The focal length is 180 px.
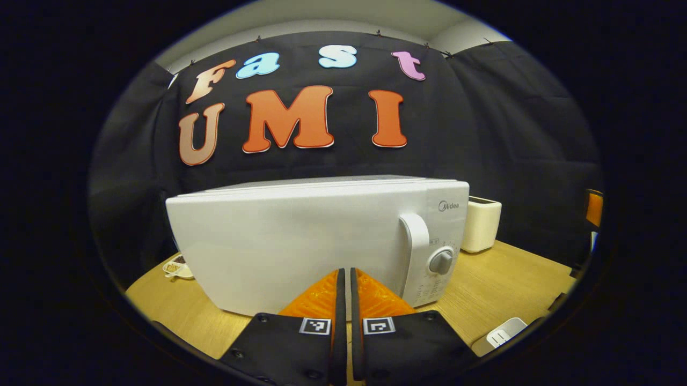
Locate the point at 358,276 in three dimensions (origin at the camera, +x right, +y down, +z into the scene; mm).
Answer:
(12, 79, 129)

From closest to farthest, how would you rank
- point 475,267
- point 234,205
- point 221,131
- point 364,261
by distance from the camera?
point 234,205 < point 364,261 < point 475,267 < point 221,131

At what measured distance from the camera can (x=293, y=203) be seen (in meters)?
0.146

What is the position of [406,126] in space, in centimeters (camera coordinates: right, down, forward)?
(24.4, -30.0, 58.3)

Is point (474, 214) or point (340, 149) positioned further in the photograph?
point (340, 149)

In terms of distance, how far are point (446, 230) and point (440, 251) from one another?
1.13 inches

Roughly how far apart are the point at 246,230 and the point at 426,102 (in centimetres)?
78.9

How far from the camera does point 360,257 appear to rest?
0.534 feet

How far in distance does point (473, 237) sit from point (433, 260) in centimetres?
30.6

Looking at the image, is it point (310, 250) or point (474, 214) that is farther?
point (474, 214)

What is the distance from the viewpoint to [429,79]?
55.9 cm

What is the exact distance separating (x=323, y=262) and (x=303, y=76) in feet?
2.579

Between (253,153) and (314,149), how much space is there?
24.8 cm

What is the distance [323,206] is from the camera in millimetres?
150

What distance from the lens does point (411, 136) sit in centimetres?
58.7

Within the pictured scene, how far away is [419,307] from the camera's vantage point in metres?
0.209

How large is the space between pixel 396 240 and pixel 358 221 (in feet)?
0.159

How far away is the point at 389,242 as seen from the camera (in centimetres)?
16.4

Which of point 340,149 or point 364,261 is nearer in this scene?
point 364,261

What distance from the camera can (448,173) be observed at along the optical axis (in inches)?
23.27

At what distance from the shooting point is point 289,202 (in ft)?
0.477

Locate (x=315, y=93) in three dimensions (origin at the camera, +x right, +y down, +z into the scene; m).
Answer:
(-0.113, -0.463, 0.569)

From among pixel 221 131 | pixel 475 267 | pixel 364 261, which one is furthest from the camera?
pixel 221 131
